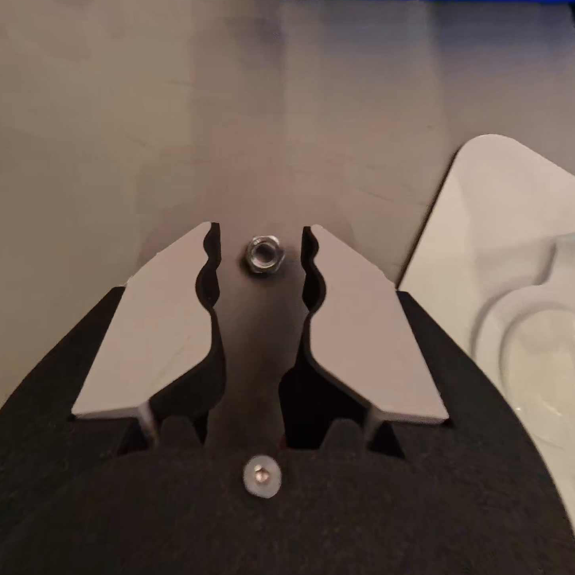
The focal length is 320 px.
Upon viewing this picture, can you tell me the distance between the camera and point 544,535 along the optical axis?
0.055 meters

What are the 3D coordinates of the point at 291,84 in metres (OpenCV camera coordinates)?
(0.001, -0.112, 0.164)

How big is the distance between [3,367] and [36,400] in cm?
8.8

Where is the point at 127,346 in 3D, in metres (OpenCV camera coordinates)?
(-0.037, 0.013, 0.072)

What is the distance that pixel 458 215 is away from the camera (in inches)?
6.88

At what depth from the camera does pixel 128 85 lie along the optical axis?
14.2 cm

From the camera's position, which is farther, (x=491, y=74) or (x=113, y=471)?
(x=491, y=74)

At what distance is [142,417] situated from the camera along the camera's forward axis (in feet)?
0.203

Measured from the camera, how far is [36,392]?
6.2 cm

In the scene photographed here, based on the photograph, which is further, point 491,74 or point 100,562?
point 491,74

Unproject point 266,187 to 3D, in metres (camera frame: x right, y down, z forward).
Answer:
(-0.012, -0.052, 0.155)

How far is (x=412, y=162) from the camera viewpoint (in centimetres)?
17.6

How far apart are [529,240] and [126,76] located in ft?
0.746

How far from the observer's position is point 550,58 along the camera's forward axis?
0.686 ft

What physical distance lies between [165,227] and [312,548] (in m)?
0.128

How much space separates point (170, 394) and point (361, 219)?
0.131m

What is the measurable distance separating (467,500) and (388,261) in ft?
0.398

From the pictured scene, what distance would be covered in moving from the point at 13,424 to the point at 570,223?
0.254 meters

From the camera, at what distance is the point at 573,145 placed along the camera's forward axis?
20.4cm

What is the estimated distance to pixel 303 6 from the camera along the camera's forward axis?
0.560 feet
